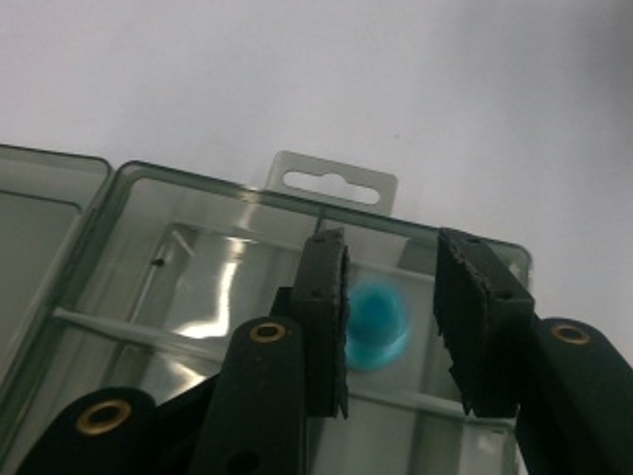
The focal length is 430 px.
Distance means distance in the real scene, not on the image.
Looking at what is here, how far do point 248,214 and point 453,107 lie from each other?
11.4 centimetres

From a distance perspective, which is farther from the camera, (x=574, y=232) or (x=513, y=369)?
(x=574, y=232)

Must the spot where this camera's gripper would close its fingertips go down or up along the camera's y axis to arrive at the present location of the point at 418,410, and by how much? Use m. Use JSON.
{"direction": "down", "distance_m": 0.053}

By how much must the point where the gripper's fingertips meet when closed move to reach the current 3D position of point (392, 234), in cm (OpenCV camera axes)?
(0.4, -0.8, 2.1)

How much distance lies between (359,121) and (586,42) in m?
0.13

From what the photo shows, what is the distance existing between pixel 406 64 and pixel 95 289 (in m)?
0.16

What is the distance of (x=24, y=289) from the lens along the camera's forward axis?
16.6 centimetres

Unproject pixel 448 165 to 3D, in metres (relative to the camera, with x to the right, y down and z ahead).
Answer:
(0.058, -0.032, 0.184)

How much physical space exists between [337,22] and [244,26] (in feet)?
0.15

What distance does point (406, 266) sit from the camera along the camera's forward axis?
6.08 inches

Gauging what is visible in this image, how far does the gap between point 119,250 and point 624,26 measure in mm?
260

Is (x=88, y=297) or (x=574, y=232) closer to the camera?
(x=88, y=297)

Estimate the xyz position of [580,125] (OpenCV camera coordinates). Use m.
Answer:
(0.123, -0.052, 0.188)

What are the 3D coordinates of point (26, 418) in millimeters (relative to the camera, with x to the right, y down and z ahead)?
(-80, 50, 125)

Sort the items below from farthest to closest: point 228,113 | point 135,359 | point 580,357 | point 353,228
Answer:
point 228,113, point 135,359, point 353,228, point 580,357

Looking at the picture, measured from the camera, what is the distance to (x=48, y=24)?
0.22 m

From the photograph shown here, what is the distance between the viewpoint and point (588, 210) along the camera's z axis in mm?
173

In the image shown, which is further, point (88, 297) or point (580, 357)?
point (88, 297)

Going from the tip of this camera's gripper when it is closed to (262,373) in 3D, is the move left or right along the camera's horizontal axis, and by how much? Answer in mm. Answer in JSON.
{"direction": "left", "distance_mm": 27}

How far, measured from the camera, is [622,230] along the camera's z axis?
16.9 cm

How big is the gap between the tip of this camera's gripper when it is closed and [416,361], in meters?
0.06

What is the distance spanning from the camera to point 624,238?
0.17 metres

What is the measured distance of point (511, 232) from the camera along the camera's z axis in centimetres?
17.1

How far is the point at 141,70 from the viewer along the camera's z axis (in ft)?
0.69

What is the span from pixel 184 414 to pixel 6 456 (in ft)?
0.29

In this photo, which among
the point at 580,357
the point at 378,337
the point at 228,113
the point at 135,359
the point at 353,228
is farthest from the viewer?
the point at 228,113

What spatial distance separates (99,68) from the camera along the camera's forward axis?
210 mm
